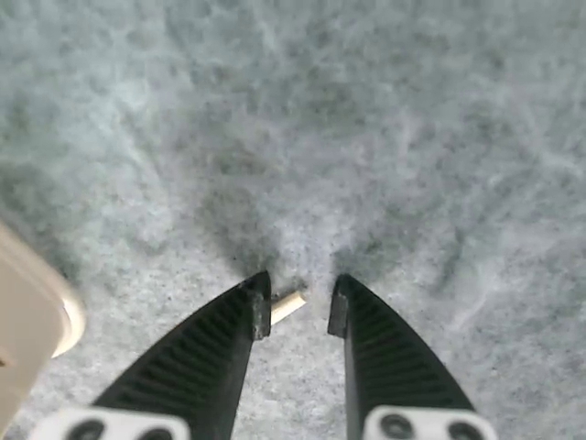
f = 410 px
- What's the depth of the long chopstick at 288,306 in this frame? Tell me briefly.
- It's roughly 12.6 cm from the lens.
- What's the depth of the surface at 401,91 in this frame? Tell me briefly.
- It's roughly 9.9 cm from the lens.
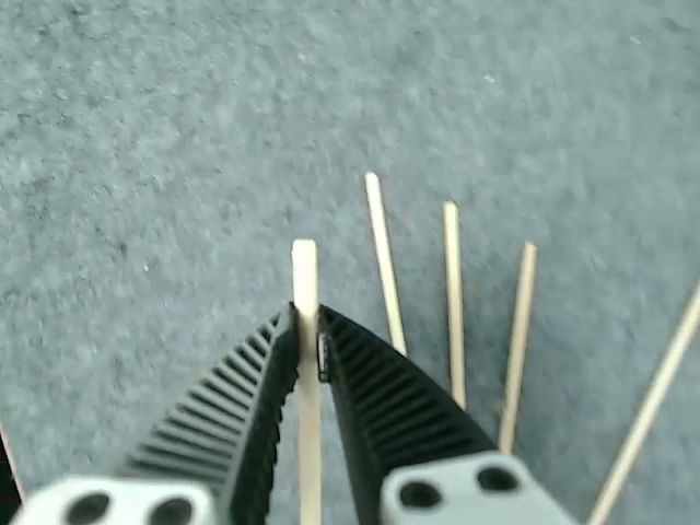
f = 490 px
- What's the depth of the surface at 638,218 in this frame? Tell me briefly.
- It's roughly 25.8 cm from the lens.
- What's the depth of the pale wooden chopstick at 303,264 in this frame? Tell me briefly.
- It's roughly 13.2 cm from the lens.
